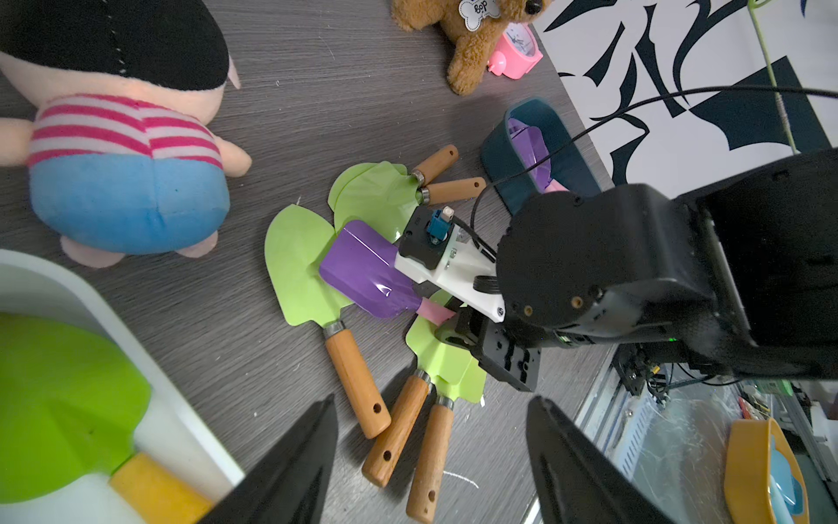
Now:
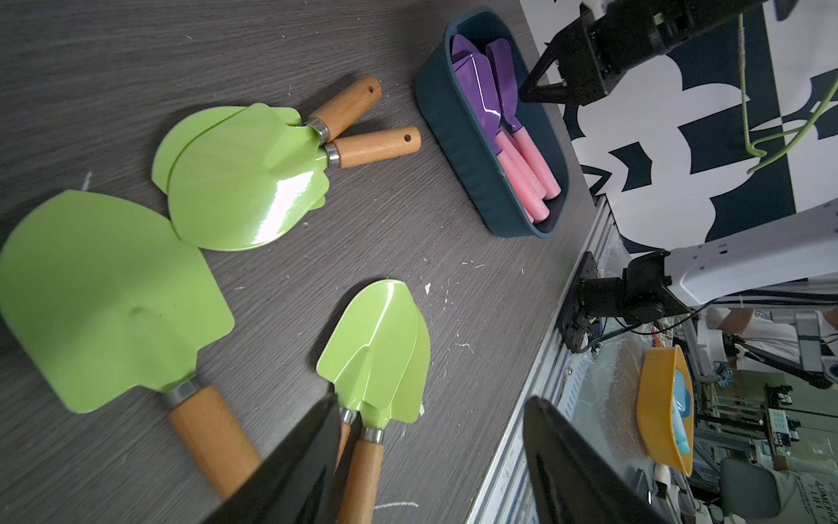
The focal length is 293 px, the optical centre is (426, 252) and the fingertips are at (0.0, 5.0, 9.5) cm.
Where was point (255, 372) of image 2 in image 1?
[369, 333]
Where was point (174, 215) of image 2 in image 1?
[336, 224]
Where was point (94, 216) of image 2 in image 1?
[302, 218]
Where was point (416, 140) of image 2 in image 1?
[482, 186]
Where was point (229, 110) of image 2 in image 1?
[369, 164]
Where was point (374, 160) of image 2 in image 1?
[452, 199]
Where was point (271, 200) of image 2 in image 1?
[388, 218]
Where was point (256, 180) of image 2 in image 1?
[381, 205]
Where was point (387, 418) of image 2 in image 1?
[456, 395]
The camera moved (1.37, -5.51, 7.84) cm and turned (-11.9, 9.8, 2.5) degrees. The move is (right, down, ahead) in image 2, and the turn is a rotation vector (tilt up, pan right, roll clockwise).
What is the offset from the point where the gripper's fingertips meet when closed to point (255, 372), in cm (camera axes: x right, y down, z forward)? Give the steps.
Same point in image 1: (369, 333)
Lens distortion: small
With the camera's turn undone = (369, 333) rotated by (11.9, -9.8, -2.5) degrees = (320, 276)
Disparity in y = 276 - 372 = -96 px
Pixels from centre = 276 - 252 = 24 px
Depth = (focal length * move down - pixels from centre * move ahead) / disparity = (293 * (-5.51) - 24 * 7.84) / (-96) = (-1614.43 - 188.16) / (-96) = -1802.59 / (-96) = 18.8 cm
Right of the camera ≈ -11.0 cm
Down from the camera ≈ 7.2 cm
From the fingertips = (right, down, depth) - fingertips = (-11.0, 7.2, 18.8) - (0.0, 5.0, 9.5) = (-11.0, 2.2, 9.3) cm
If I closed now, would that point be between the fingertips? no
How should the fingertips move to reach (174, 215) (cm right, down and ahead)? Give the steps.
Same point in image 1: (336, 224)
Lens distortion: small
With the camera's turn undone = (336, 224) rotated by (11.9, -9.8, -2.5) degrees = (269, 161)
Disparity in x = 269 - 174 = 95 px
Pixels from centre = 269 - 426 = -157 px
Depth = (focal length * move right - pixels from centre * move ahead) / disparity = (293 * 1.37 - (-157) * 7.84) / 95 = (401.41 - (-1230.88)) / 95 = 1632.29 / 95 = 17.2 cm
Right of the camera ≈ -14.8 cm
Down from the camera ≈ -2.0 cm
From the fingertips = (right, down, depth) - fingertips = (-14.8, -2.0, 17.2) - (0.0, 5.0, 9.5) = (-14.8, -7.0, 7.7) cm
If I closed now, would that point be between the fingertips? no
